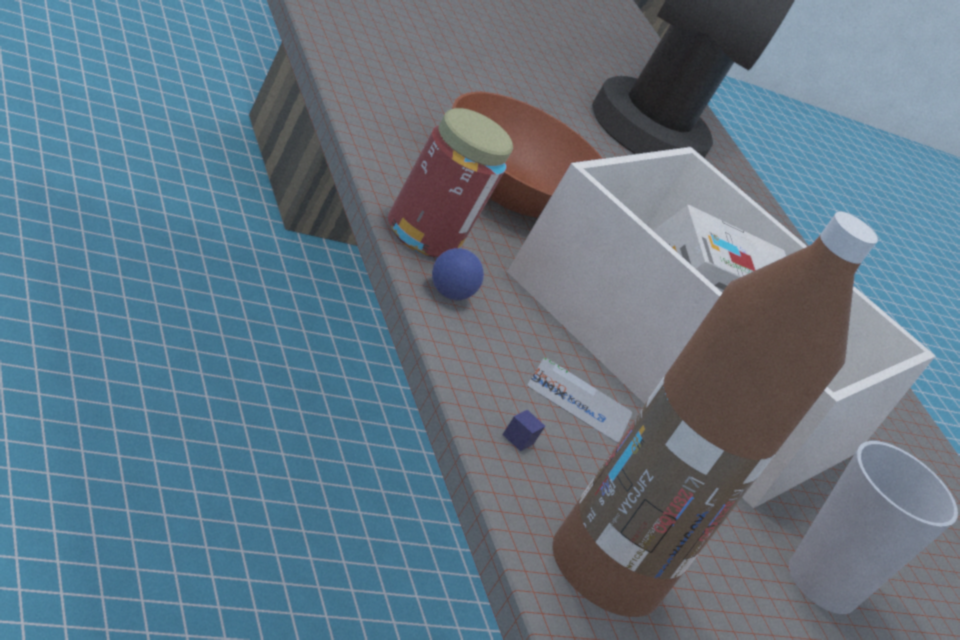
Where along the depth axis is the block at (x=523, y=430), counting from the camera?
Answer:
around 114 cm
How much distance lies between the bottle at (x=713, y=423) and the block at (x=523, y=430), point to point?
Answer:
around 21 cm
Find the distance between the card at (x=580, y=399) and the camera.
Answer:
around 124 cm
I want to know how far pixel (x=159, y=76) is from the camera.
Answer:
around 278 cm
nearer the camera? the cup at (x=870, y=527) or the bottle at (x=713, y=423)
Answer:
the bottle
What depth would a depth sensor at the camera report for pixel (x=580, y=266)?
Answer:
around 130 cm
